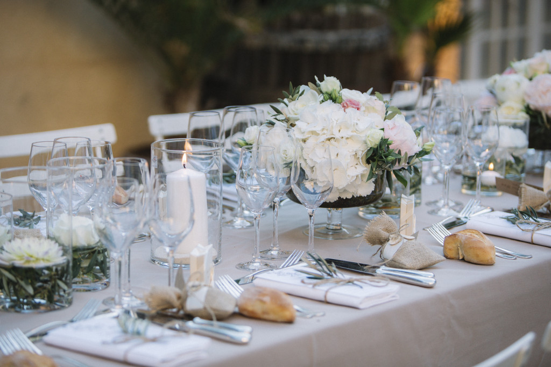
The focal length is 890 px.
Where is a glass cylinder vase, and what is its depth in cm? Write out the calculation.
Location: (200, 189)
Edges: (188, 266), (189, 138)
Size in pixels = √((189 - 188)² + (266 - 138)²) = 128 px
Actual size ≈ 20.1 cm
Depth = focal length × actual size / size in pixels = 890 × 20.1 / 128 = 139.8 cm
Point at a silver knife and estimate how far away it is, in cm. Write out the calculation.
Location: (199, 328)
Edges: (137, 314), (249, 339)
Size in pixels = √((249 - 137)² + (339 - 314)²) = 115 px
Actual size ≈ 14.8 cm
Depth = focal length × actual size / size in pixels = 890 × 14.8 / 115 = 114.5 cm
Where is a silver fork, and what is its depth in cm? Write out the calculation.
Location: (237, 291)
Edges: (215, 281), (322, 315)
Size in pixels = √((322 - 215)² + (315 - 281)²) = 112 px
Actual size ≈ 16.3 cm
Depth = focal length × actual size / size in pixels = 890 × 16.3 / 112 = 129.5 cm
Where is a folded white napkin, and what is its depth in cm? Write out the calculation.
Location: (333, 293)
Edges: (255, 278), (396, 299)
Size in pixels = √((396 - 255)² + (299 - 278)²) = 143 px
Actual size ≈ 20.2 cm
Depth = focal length × actual size / size in pixels = 890 × 20.2 / 143 = 125.7 cm
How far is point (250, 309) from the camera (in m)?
1.190
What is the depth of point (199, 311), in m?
1.168
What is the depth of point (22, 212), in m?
1.289
